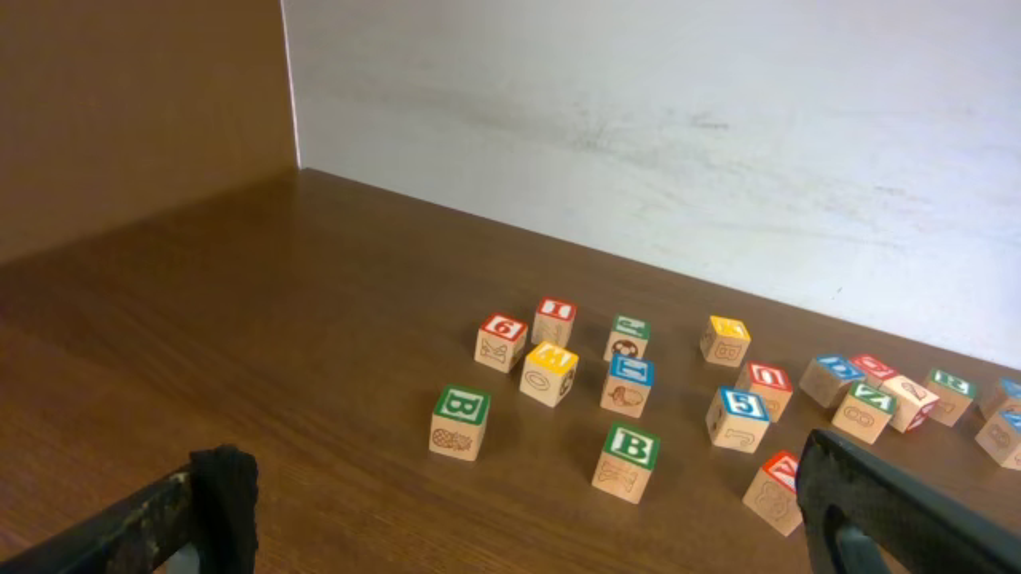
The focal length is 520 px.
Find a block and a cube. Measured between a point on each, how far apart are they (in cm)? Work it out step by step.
Block: pixel (626, 464), depth ≈ 30.5 cm
Cube: pixel (739, 415), depth ≈ 35.6 cm
Offset across the image ≈ 9.1 cm
Depth offset = 35.6 − 30.5 = 5.1 cm
Total distance = √(offset across the image² + depth offset²) = √(9.1² + 5.1²) = 10.4 cm
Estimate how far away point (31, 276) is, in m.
0.420
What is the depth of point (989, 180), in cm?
47.3
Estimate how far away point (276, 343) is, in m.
0.395
